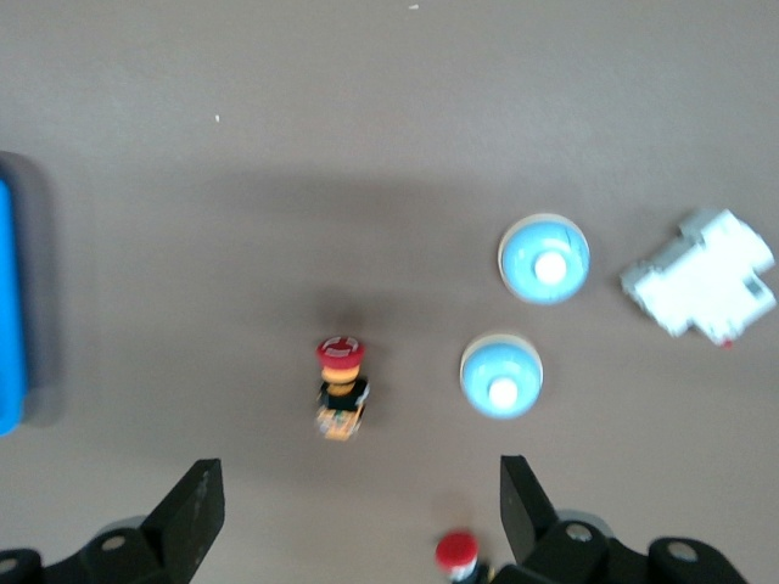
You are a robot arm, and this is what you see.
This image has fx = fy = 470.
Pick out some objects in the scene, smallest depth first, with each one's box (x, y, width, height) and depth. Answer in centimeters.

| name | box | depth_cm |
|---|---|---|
| white plastic toy | [621, 209, 156, 138] | 30.2 |
| blue plastic object | [499, 214, 91, 90] | 31.5 |
| blue plastic object | [460, 335, 83, 84] | 34.2 |
| toy figurine | [316, 337, 54, 103] | 37.7 |
| toy figurine | [436, 530, 58, 54] | 40.3 |
| blue plastic object | [0, 180, 27, 256] | 41.7 |

